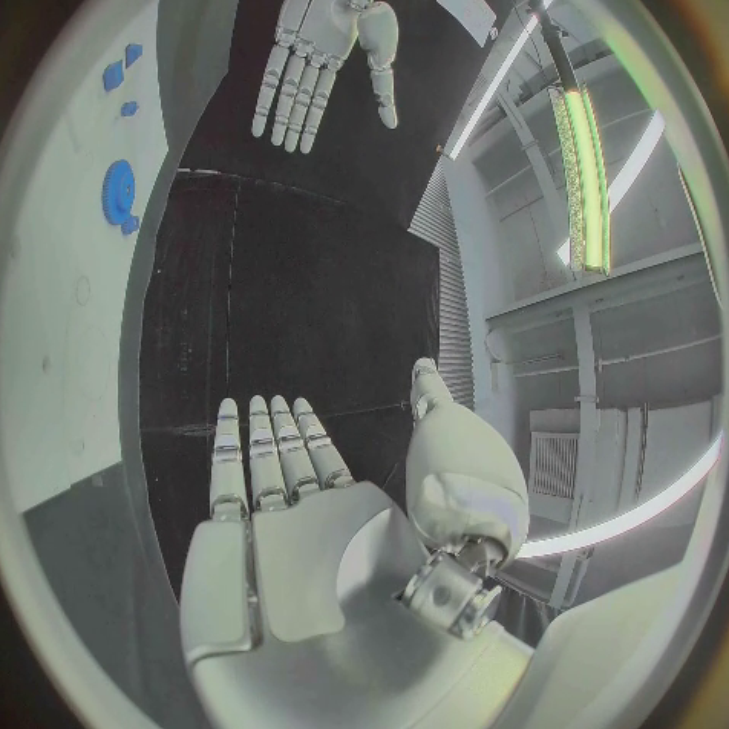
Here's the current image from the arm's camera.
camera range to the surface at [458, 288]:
157.5cm.
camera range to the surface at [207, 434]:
61.5cm.
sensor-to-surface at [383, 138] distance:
72.8cm.
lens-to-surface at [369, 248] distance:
99.4cm.
